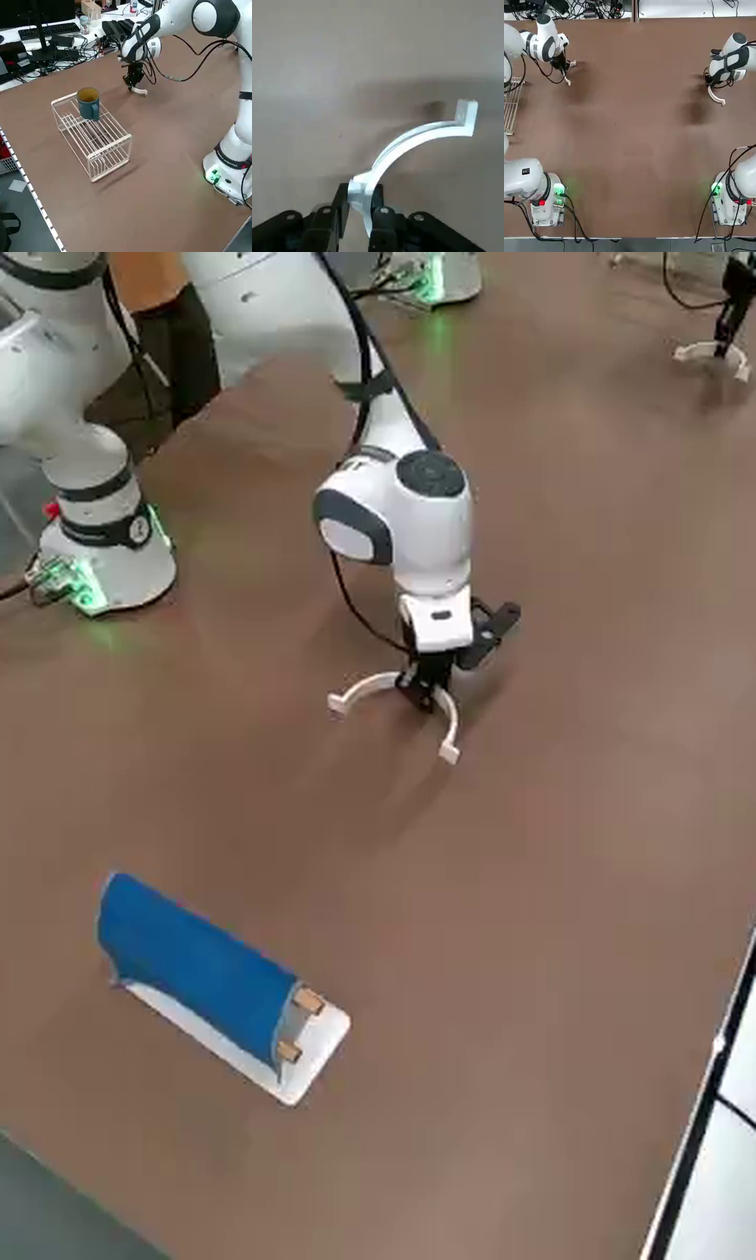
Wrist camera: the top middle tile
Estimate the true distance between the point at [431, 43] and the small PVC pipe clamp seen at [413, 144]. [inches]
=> About 3 inches, straight-line.
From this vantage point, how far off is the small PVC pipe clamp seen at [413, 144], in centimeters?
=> Around 13 centimeters.
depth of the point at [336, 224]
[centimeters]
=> 11 centimeters or so.
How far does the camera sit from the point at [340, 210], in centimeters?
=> 12 centimeters, roughly.
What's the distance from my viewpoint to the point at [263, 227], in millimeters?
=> It's roughly 93 millimeters from the lens.
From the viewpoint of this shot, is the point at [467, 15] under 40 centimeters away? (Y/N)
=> Y
